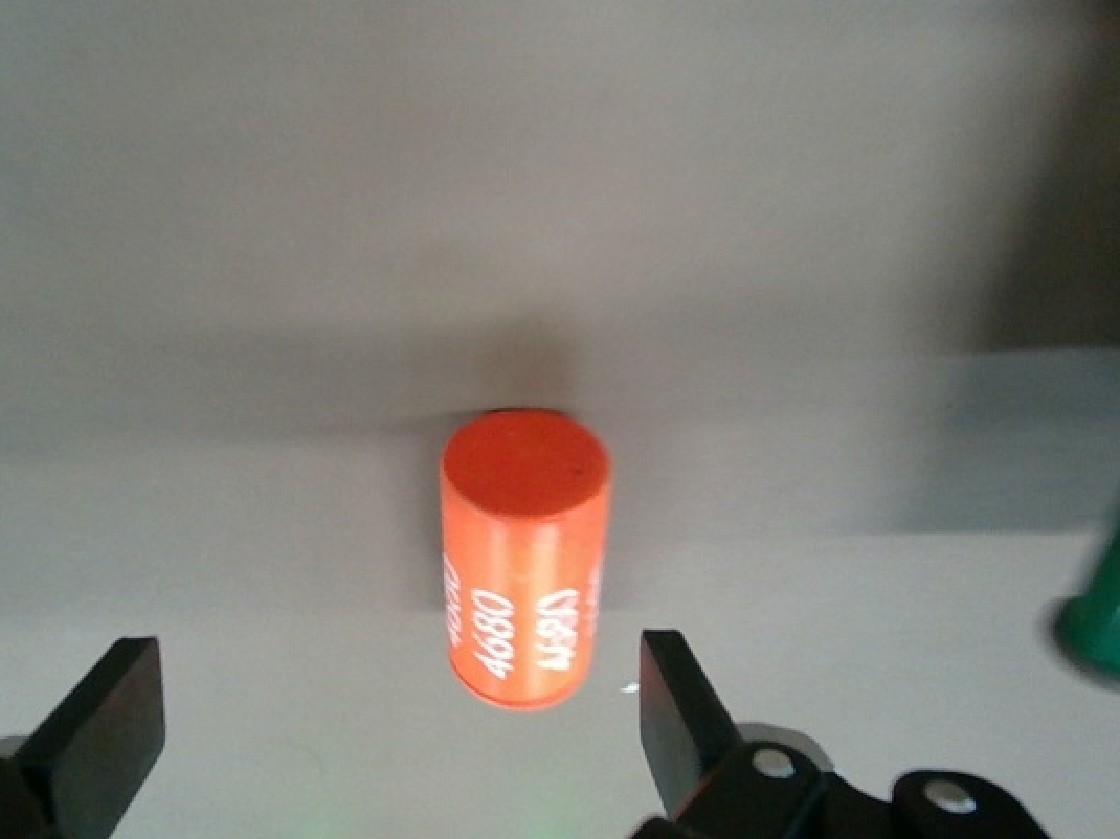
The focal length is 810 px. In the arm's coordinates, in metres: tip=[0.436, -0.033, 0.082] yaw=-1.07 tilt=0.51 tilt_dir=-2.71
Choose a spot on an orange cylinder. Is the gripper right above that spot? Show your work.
Orange cylinder: at (526, 473)
Spot straight below the gripper: (430, 390)
Error right in the picture ≈ 0.027 m
Error up in the picture ≈ -0.008 m
Picture right, in the arm's axes = (cos(yaw), sin(yaw)) = (cos(-1.07), sin(-1.07)) = (0.480, -0.877)
Picture up, in the arm's axes = (-sin(yaw), cos(yaw)) = (0.877, 0.480)
Move = error right × picture right + error up × picture up = 0.027 × (0.480, -0.877) + (-0.008) × (0.877, 0.480) = (0.006, -0.028) m
Target = tip + move = (0.436, -0.033) + (0.006, -0.028) = (0.442, -0.061) m
Distance to move = √(0.006² + (-0.028)²) = 0.029 m
Lined up (within 0.02 m)? 0.029 ≥ 0.02, so no
